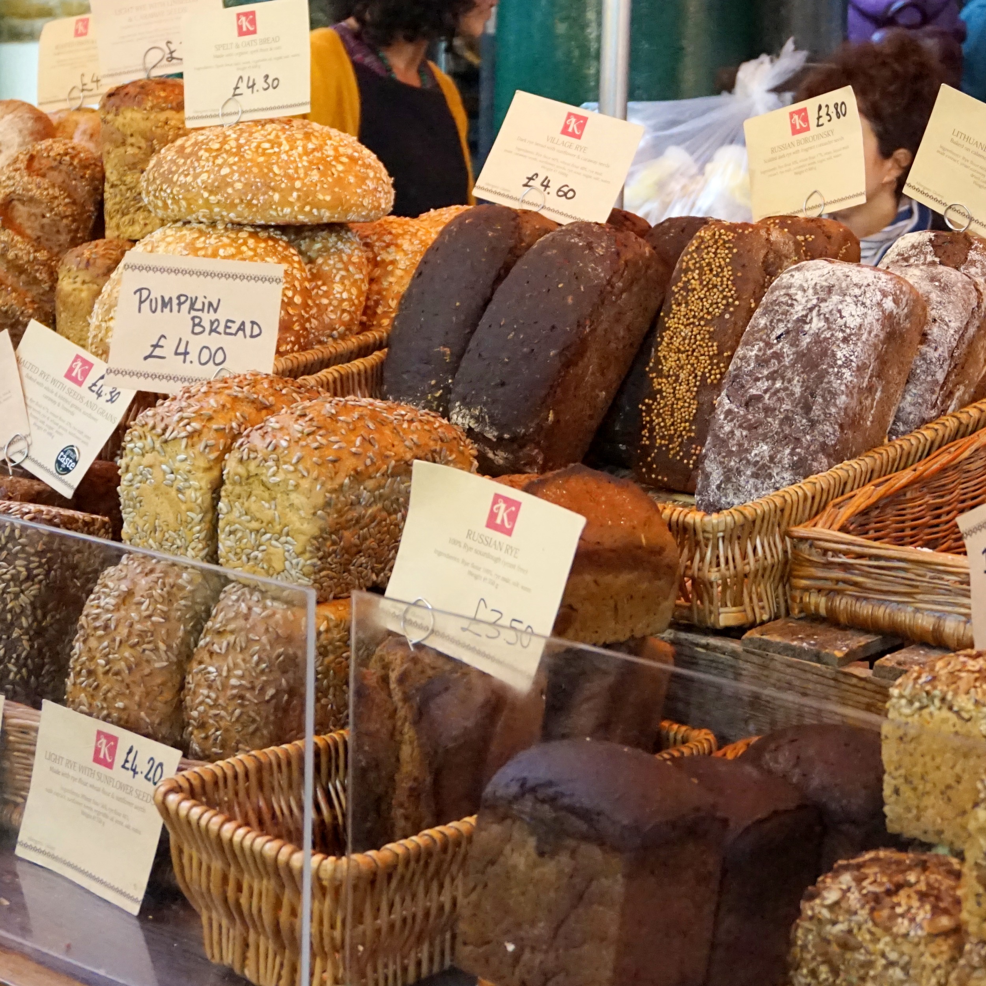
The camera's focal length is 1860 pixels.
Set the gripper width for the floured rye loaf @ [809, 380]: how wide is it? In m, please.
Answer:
roughly 0.124 m
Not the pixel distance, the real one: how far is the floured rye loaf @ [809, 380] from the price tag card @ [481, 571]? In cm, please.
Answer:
roughly 35.6 cm
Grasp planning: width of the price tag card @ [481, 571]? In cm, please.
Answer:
roughly 11.3 cm
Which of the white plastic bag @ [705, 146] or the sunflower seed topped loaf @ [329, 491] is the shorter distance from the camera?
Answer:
the sunflower seed topped loaf
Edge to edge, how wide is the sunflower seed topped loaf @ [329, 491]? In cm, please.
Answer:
roughly 12.5 cm
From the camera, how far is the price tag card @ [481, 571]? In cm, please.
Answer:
roughly 106.8 cm
